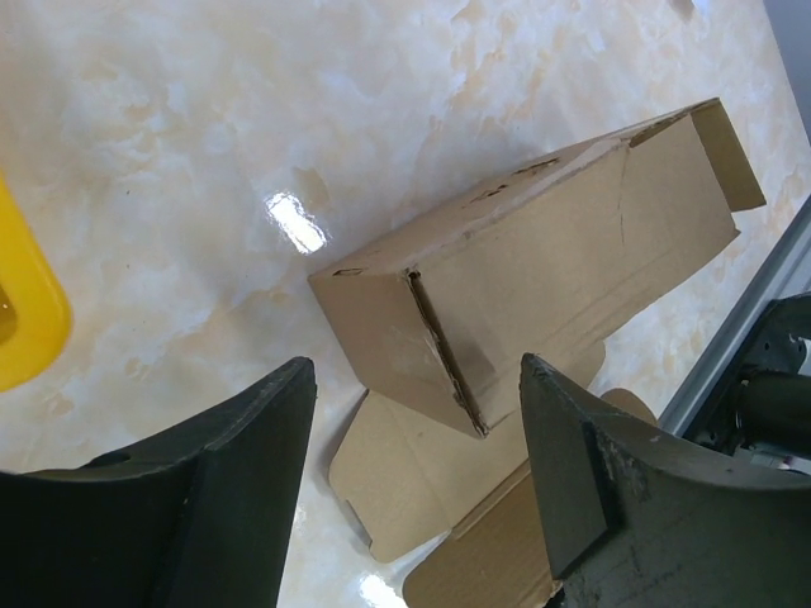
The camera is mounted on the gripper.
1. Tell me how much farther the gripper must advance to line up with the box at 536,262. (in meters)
0.036
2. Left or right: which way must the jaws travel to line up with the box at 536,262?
right
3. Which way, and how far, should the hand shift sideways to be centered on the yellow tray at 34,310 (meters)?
0.102 to the left
